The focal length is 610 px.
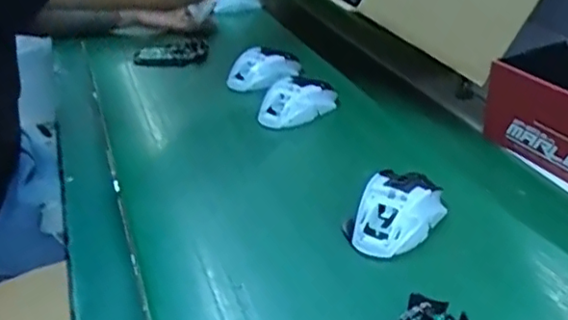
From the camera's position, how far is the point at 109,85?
89.9 centimetres

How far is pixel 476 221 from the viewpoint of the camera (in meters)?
0.533

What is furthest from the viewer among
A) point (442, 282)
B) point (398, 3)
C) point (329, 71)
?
point (329, 71)

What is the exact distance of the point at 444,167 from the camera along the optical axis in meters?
0.605

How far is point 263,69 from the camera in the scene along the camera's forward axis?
0.797 m

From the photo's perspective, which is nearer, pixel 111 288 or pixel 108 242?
pixel 111 288

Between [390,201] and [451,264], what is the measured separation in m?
0.072

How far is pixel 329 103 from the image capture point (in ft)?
2.389

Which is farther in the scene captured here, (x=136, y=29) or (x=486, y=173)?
(x=136, y=29)

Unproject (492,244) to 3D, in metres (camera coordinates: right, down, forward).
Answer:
(0.174, 0.070, 0.507)

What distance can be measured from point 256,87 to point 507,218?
38.2 cm

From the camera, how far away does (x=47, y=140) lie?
1041 mm

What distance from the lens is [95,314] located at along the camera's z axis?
463 mm

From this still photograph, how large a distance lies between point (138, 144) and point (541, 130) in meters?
0.610

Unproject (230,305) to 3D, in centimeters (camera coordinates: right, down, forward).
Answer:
(-4.1, 11.2, 47.1)

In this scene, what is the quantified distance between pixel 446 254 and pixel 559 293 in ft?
0.292

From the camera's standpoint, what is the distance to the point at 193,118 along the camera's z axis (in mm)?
987

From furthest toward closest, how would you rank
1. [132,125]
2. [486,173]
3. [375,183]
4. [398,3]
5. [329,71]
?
[132,125], [329,71], [398,3], [486,173], [375,183]

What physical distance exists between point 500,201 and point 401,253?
0.119m

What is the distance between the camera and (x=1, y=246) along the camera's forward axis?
787mm

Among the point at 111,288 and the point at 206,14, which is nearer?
the point at 111,288

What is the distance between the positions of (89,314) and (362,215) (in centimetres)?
23.5

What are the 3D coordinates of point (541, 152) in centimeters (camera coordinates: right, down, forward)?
(25.6, -0.7, 60.4)
